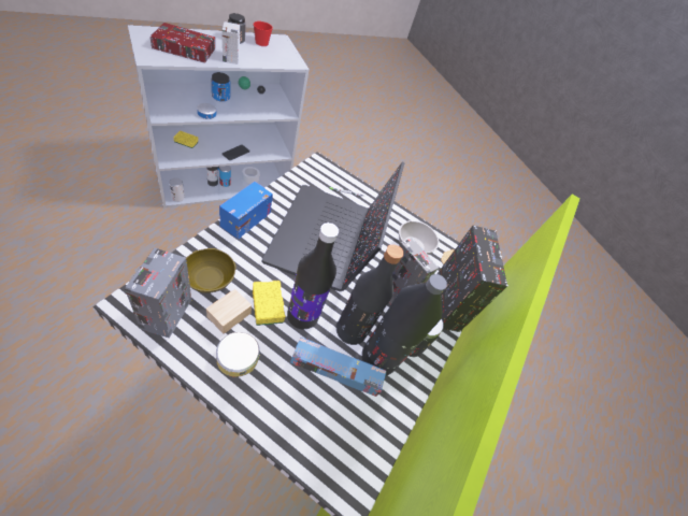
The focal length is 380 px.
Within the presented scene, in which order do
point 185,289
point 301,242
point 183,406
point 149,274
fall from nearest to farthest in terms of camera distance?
point 149,274
point 185,289
point 301,242
point 183,406

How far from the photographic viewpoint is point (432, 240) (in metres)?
1.090

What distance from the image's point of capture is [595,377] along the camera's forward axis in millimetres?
2052

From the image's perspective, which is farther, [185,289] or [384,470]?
[185,289]

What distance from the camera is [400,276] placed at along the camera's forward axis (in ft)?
2.886

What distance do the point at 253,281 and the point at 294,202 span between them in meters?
0.282

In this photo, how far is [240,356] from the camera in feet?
2.463

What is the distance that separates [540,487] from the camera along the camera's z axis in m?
1.633

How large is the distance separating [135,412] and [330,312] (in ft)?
3.427

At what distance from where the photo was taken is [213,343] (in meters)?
0.789

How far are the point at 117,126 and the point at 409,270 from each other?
232.0cm

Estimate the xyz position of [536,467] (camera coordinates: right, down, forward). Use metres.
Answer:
(0.857, 0.928, 1.683)

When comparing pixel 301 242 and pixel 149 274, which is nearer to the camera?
pixel 149 274

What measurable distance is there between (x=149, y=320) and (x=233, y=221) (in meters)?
0.305

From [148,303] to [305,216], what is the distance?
488 millimetres

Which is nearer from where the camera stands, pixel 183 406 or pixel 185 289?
pixel 185 289

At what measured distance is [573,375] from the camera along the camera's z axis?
202.8 cm

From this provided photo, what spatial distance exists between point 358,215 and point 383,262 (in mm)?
453

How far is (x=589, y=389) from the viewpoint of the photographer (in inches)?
78.66

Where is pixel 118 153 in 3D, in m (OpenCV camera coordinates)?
(-1.319, -0.614, 2.221)

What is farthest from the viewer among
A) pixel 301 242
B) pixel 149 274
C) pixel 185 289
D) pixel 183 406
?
pixel 183 406

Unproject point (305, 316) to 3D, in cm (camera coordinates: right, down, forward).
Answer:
(-8.1, 12.5, 80.9)

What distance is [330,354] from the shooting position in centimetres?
79.6
